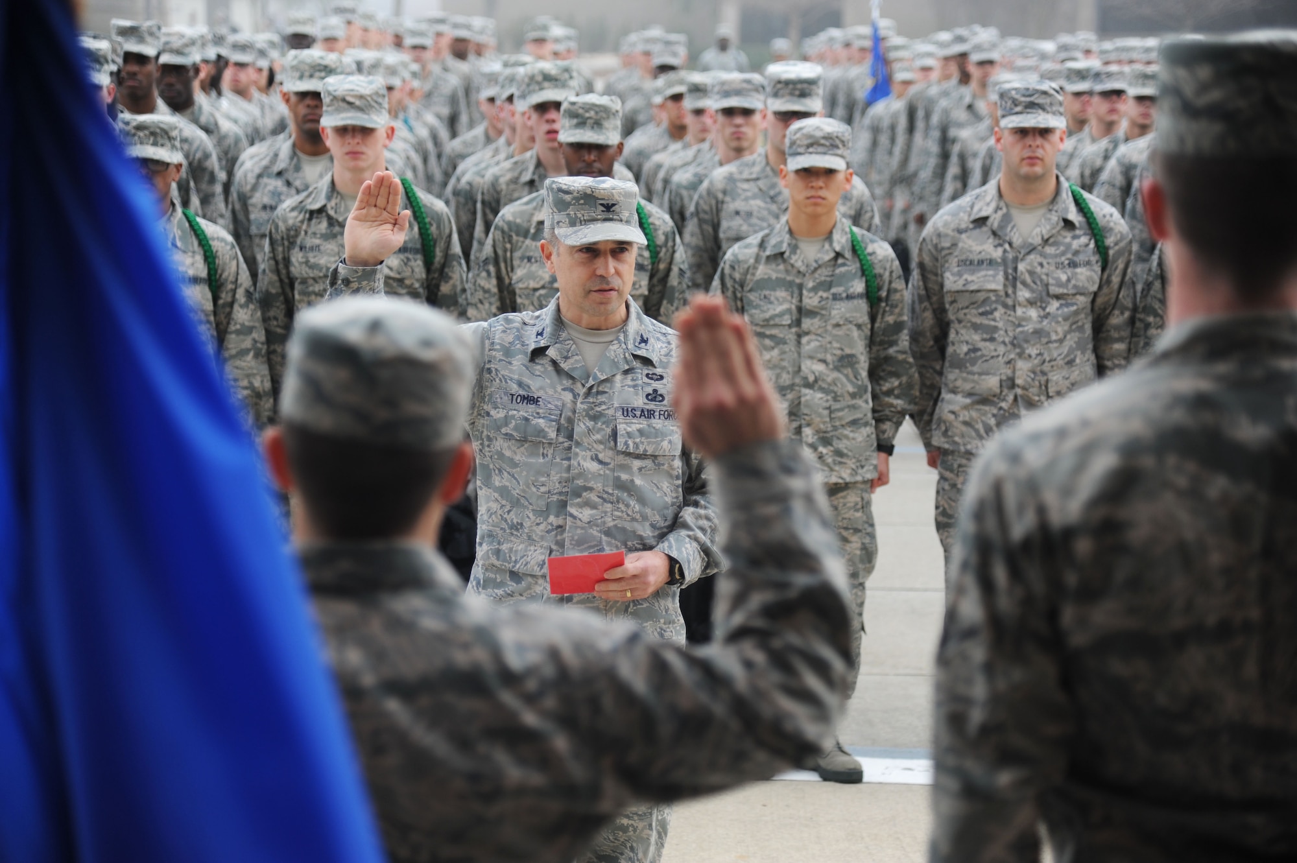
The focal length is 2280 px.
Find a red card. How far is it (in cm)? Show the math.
Location: (581, 572)
Edges: (550, 582), (625, 557)
Apparent size = sqrt((625 - 550)^2 + (582 - 557)^2) = 79 px
Actual size: about 14.9 cm
Distance from the camera = focal length * actual size / apparent size = 2280 * 14.9 / 79 = 430.0 cm
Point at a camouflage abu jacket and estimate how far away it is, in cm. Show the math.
Location: (582, 463)
Edges: (528, 312), (657, 637)
Apparent size = sqrt((657 - 528)^2 + (637 - 312)^2) = 350 px
Actual size: about 67.7 cm
Distance from the camera = focal length * actual size / apparent size = 2280 * 67.7 / 350 = 441.0 cm
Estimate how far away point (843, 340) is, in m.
5.60
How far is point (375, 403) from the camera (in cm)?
290.8
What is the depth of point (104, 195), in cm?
275.2
